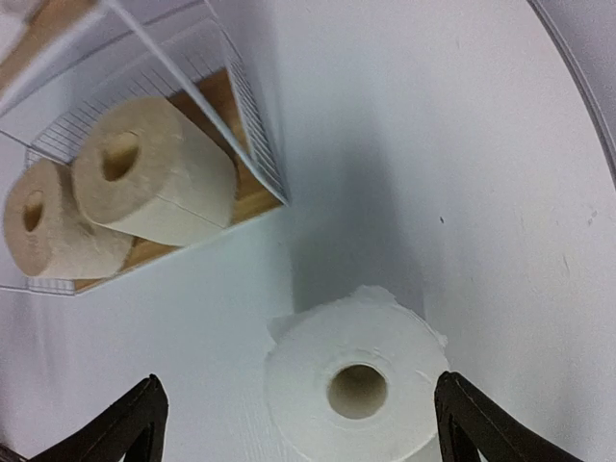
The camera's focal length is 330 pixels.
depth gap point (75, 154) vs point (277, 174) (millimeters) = 84
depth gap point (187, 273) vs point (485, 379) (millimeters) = 80
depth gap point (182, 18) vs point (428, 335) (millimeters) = 234
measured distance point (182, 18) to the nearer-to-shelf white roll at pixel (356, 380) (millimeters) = 513
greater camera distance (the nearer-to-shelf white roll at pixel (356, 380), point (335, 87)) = point (335, 87)
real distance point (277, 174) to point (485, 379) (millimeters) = 272
